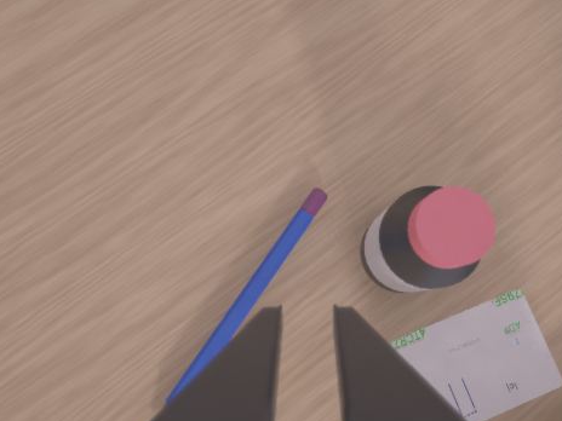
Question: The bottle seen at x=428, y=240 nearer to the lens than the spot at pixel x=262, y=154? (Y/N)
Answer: Y

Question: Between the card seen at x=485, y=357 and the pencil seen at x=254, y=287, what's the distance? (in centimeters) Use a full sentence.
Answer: Measured point to point, the card seen at x=485, y=357 and the pencil seen at x=254, y=287 are 12.6 centimeters apart.

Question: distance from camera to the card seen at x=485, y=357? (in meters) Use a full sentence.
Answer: The distance from the camera to the card seen at x=485, y=357 is 0.279 meters.

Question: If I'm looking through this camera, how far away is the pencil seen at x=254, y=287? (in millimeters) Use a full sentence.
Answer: The pencil seen at x=254, y=287 lies at roughly 277 millimeters from the camera.

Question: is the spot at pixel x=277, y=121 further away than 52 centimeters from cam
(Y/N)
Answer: N

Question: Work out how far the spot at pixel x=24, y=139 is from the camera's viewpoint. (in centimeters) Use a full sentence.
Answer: The depth of the spot at pixel x=24, y=139 is 30.0 centimeters.

